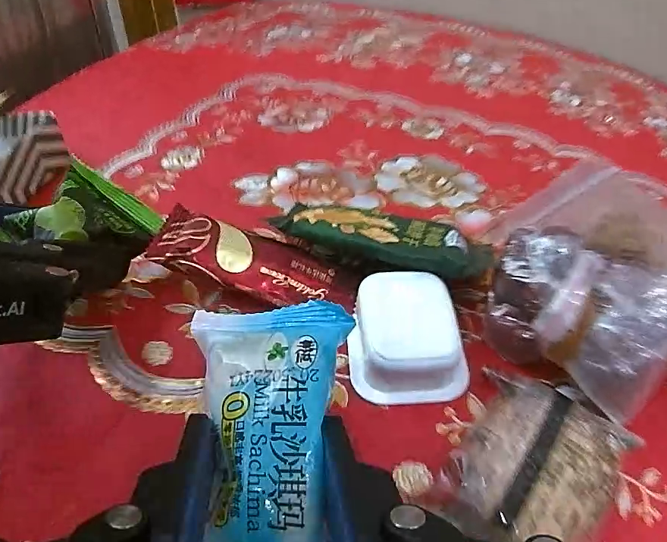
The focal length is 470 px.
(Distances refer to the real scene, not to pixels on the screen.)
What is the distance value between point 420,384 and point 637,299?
80 mm

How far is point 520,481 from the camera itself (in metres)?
0.111

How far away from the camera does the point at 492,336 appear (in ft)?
0.546

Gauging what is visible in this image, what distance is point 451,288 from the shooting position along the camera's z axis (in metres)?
0.187

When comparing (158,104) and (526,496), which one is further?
(158,104)

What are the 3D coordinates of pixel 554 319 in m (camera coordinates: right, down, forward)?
(0.071, 0.014, 0.137)

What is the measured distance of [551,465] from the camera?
0.374 ft

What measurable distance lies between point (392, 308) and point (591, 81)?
16.02 inches

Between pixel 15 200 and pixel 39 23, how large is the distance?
0.511m

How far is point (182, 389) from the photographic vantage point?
15.6 cm

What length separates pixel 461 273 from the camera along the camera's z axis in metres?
0.175

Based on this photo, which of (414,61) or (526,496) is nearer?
(526,496)

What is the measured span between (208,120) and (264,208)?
0.119 metres

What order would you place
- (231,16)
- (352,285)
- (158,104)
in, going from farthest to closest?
(231,16)
(158,104)
(352,285)

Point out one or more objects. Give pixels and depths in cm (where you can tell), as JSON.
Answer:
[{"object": "clear wrapped snack", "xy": [536, 462]}, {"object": "dark green packet", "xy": [384, 235], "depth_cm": 18.5}, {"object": "white tub", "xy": [407, 333], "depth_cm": 15.4}, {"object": "light blue Milk Sachima packet", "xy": [270, 424], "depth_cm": 10.6}, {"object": "dark red bar", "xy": [248, 265], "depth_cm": 17.9}]

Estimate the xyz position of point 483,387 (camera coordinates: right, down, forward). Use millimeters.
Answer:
(55, 41, 159)

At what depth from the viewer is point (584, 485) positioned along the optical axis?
10.9 centimetres

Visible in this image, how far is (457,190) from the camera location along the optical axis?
24.6cm
